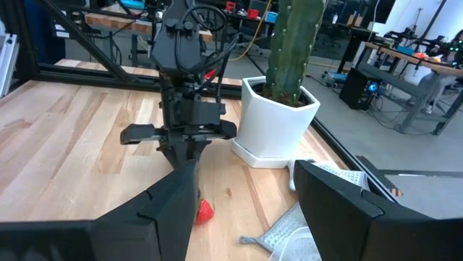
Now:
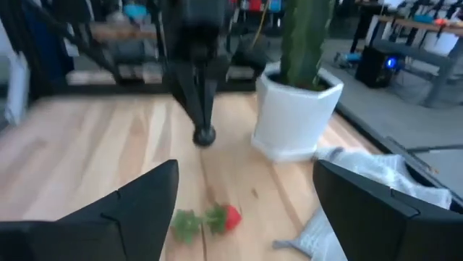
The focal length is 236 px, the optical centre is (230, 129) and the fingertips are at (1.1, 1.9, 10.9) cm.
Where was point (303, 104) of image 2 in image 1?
[282, 115]
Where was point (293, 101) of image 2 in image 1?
[274, 111]
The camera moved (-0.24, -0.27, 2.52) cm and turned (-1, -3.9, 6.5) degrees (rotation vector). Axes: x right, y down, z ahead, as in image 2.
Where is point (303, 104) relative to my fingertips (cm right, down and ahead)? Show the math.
Same point in image 1: (282, 115)
Lens distortion: small
Corrected for the turn = (282, 115) rotated by (1, 3.9, -6.5) degrees = (297, 104)
Shift in x = 297 - 303 = -6 px, too small to triangulate
Estimated depth ≈ 34.7 cm
Right of the camera = (x - centre x) × depth / focal length = (303 - 230) × 34.7 / 236 = 10.7 cm
Down from the camera = (y - centre y) × depth / focal length = (104 - 129) × 34.7 / 236 = -3.7 cm
From the fingertips = (right, down, depth) - fingertips = (10.7, -3.7, 34.7) - (1.1, 1.9, 10.9) = (9.6, -5.6, 23.8) cm
Is that point where the fingertips would close? no
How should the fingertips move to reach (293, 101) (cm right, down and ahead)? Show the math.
Same point in image 1: (274, 111)
Lens distortion: small
Corrected for the turn = (274, 111) rotated by (1, 3.9, -6.5) degrees = (288, 101)
Shift in x = 288 - 293 = -5 px, too small to triangulate
Estimated depth ≈ 34.6 cm
Right of the camera = (x - centre x) × depth / focal length = (293 - 230) × 34.6 / 236 = 9.2 cm
Down from the camera = (y - centre y) × depth / focal length = (101 - 129) × 34.6 / 236 = -4.1 cm
From the fingertips = (right, down, depth) - fingertips = (9.2, -4.1, 34.6) - (1.1, 1.9, 10.9) = (8.1, -6.0, 23.7) cm
Is that point where the fingertips would close? no
